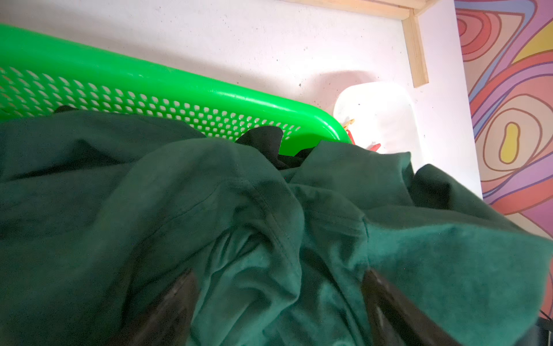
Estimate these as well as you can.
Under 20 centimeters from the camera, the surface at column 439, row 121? no
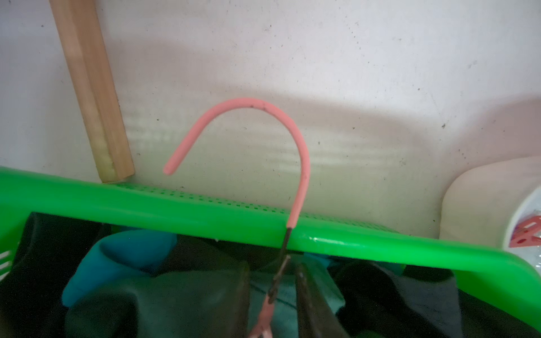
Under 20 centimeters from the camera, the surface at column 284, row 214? yes
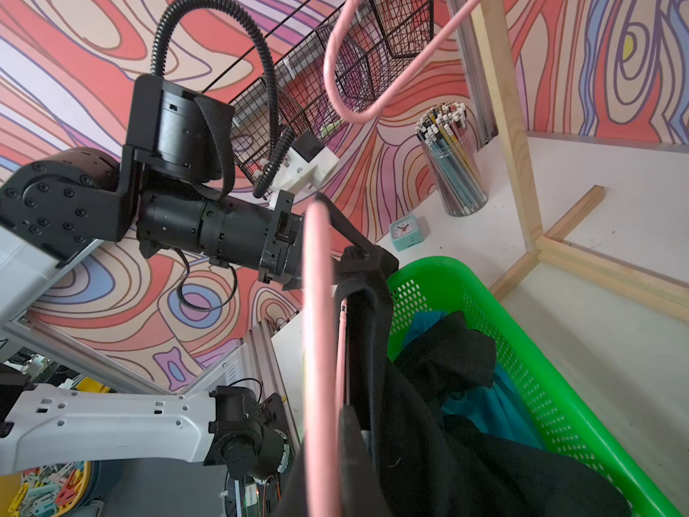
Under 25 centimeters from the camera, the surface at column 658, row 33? no
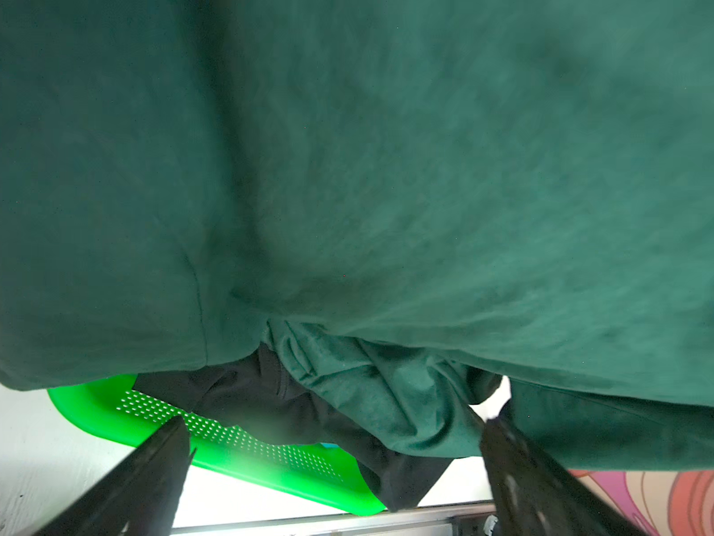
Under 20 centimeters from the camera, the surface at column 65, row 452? no
